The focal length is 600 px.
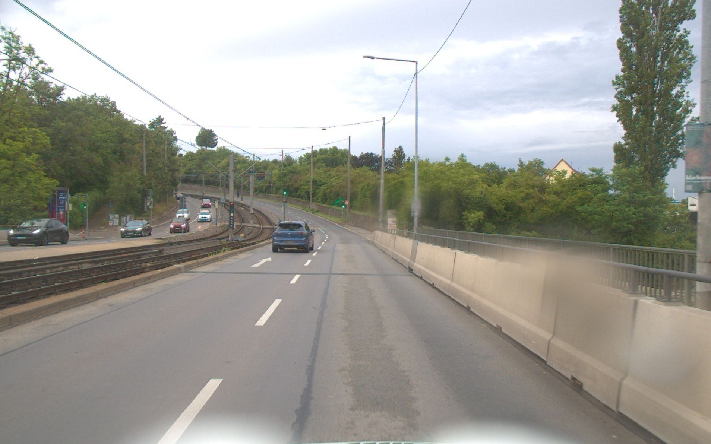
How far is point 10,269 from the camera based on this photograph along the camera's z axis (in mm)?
17850

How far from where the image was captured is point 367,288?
13.4m

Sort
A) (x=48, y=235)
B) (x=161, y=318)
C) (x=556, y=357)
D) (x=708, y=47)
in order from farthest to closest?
(x=48, y=235) > (x=161, y=318) > (x=708, y=47) > (x=556, y=357)

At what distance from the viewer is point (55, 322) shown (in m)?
8.87

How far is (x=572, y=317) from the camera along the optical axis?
6273 millimetres

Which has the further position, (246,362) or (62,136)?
(62,136)

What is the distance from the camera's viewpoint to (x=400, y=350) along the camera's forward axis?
7087 millimetres

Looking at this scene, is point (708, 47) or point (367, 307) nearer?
point (708, 47)

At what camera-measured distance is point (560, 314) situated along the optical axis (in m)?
6.64

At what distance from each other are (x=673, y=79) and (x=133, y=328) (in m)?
53.1

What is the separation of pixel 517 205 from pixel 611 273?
131 feet

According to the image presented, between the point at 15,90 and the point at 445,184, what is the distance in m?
34.3

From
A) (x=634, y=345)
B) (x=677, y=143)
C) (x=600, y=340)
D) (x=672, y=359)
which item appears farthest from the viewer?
(x=677, y=143)

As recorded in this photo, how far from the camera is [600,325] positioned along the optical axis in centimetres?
562

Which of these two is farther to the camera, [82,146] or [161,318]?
[82,146]

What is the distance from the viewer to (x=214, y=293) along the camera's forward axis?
12307mm

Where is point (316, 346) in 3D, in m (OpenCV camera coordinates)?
(-0.47, 1.43, 7.25)

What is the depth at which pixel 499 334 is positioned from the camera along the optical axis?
26.8 ft

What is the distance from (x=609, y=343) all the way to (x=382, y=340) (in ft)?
10.1

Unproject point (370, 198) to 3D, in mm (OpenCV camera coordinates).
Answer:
(1916, -2937, 77949)

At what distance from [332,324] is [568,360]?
11.7ft

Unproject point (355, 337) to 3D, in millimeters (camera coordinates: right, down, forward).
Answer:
(1, 1465, 8038)

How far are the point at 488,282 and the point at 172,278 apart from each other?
881cm
